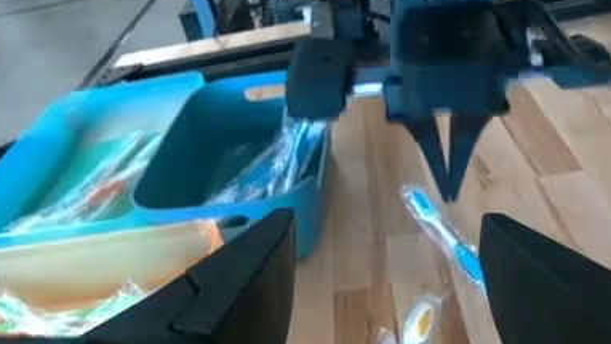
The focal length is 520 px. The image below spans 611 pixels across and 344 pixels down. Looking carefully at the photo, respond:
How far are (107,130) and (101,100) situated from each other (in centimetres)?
3.9

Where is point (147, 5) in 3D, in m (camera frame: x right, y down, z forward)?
(-1.222, -1.301, 4.084)

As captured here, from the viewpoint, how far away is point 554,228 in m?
0.387

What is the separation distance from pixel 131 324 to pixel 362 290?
0.335 m

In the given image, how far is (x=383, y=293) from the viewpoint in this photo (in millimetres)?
378

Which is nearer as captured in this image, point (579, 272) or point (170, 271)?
point (579, 272)

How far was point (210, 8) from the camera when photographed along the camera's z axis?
5.693 ft

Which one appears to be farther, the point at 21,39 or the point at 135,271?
the point at 21,39

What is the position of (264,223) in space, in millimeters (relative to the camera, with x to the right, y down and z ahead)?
(-7, 10, 99)

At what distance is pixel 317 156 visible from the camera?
466mm

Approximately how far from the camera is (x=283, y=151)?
476mm

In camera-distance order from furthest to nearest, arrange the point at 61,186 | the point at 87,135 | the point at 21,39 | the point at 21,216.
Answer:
the point at 21,39
the point at 87,135
the point at 61,186
the point at 21,216

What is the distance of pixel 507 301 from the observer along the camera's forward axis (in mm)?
89

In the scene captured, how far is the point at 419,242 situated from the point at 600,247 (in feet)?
0.433

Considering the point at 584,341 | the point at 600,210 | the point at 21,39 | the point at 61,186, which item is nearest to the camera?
the point at 584,341

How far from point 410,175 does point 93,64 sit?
3404 millimetres

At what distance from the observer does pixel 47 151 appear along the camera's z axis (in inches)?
23.71

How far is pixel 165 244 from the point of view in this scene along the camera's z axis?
1.295ft

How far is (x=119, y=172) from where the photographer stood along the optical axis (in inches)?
22.34

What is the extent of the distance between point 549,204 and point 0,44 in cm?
494.8

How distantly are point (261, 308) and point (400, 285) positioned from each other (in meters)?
0.317

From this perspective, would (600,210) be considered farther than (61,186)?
No

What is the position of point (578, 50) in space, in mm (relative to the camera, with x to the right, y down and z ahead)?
(151, -67, 274)
